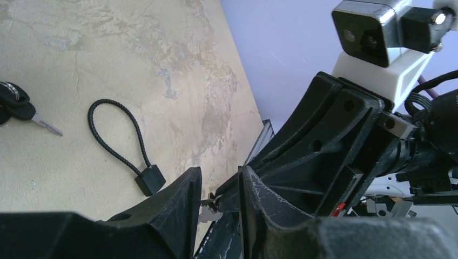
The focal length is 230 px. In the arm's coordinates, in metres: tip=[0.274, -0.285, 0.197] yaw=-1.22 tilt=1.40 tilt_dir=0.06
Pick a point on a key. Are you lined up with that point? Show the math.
Key: pixel (22, 113)
Going straight down, the gripper lands at: (66, 191)
Gap right in the picture ≈ -0.059 m
Gap up in the picture ≈ 0.061 m
Picture right, in the arm's axes = (cos(yaw), sin(yaw)) = (cos(-1.22), sin(-1.22)) = (0.344, -0.939)
Picture up, in the arm's axes = (-sin(yaw), cos(yaw)) = (0.939, 0.344)
Move = gap right × picture right + gap up × picture up = -0.059 × (0.344, -0.939) + 0.061 × (0.939, 0.344) = (0.037, 0.076) m
Goal = tip + move = (0.274, -0.285) + (0.037, 0.076) = (0.311, -0.209) m
Distance to move = √(0.037² + 0.076²) = 0.085 m
Lined up (within 0.02 m)? 0.085 ≥ 0.02, so no
